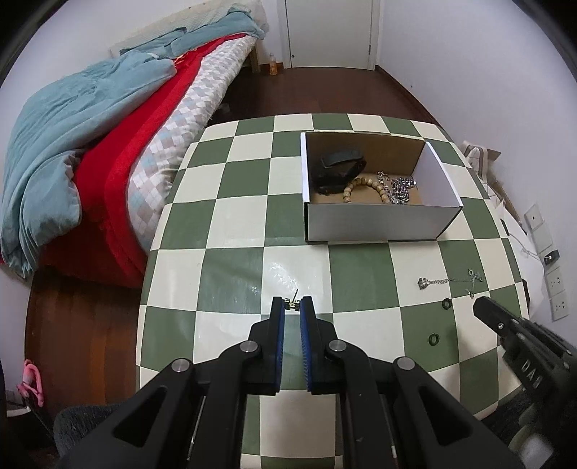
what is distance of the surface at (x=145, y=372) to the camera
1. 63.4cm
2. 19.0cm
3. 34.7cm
2
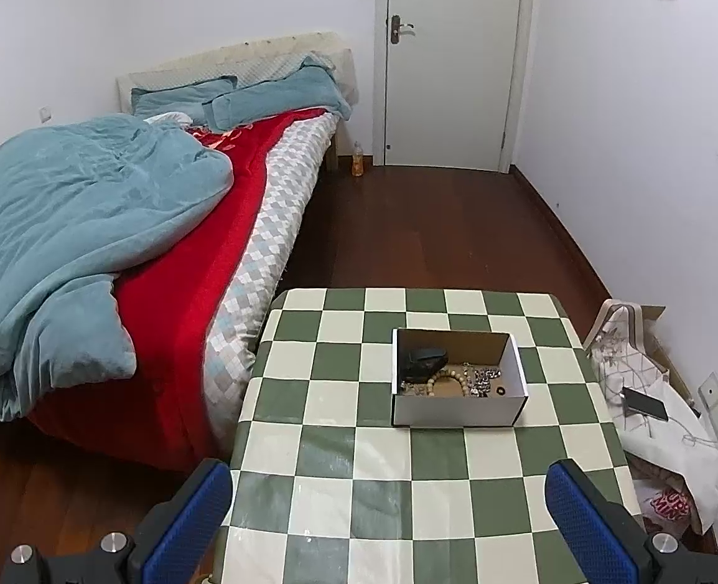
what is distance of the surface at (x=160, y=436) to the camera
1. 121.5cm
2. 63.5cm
2
